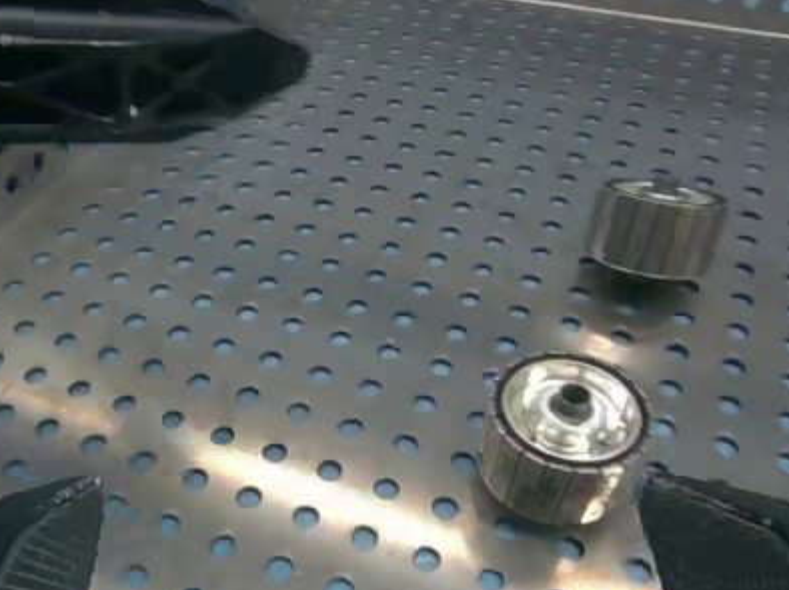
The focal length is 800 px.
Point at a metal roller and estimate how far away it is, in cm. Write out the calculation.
Pixel: (567, 417)
Opposite edges: (552, 522), (575, 356)
Size in the image = √((575 - 552)² + (522 - 356)²) = 168 px
True size ≈ 4.2 cm
Depth = focal length × true size / size in the image = 800 × 4.2 / 168 = 20.0 cm
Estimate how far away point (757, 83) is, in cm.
34.0
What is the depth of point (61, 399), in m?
0.23
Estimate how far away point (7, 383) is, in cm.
23.5
